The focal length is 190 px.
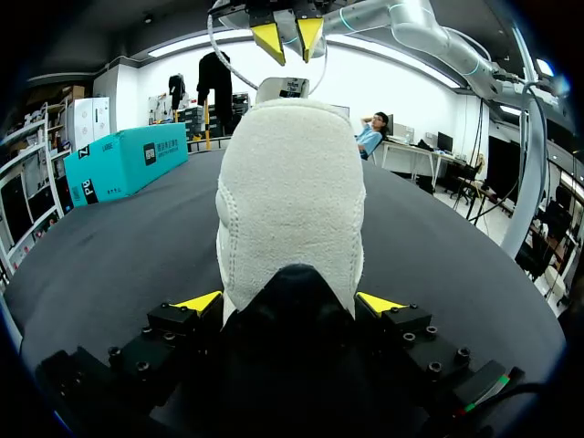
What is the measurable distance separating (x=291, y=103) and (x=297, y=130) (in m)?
0.014

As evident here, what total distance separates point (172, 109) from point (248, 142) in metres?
2.799

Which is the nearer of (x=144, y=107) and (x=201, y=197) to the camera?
(x=201, y=197)

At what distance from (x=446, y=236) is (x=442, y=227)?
0.091ft

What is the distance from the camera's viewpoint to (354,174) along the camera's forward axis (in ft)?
0.263

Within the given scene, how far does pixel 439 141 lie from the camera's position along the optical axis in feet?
9.664

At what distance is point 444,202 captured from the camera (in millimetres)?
2517

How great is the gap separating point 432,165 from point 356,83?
85.38 inches

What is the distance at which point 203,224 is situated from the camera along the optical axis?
22.2 centimetres

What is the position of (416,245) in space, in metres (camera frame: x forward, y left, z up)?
(0.189, -0.147, -0.025)

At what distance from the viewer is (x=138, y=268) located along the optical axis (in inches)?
5.63

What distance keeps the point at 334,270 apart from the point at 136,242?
231 mm

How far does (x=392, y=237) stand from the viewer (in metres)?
0.202

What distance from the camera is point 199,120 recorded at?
227.4cm

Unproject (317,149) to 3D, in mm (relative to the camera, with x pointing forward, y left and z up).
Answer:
(77, -11, 31)

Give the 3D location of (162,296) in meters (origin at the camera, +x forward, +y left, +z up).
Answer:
(0.122, 0.102, -0.058)

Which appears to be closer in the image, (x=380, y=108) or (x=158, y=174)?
(x=158, y=174)

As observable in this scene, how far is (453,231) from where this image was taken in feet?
0.706

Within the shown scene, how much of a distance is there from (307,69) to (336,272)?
3414 mm

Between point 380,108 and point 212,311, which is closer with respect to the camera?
point 212,311

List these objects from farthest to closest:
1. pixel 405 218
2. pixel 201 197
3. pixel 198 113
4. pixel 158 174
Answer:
pixel 198 113
pixel 158 174
pixel 201 197
pixel 405 218

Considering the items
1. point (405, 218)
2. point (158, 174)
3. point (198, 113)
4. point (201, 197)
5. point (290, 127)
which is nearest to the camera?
point (290, 127)

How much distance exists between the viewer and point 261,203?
3.04 inches
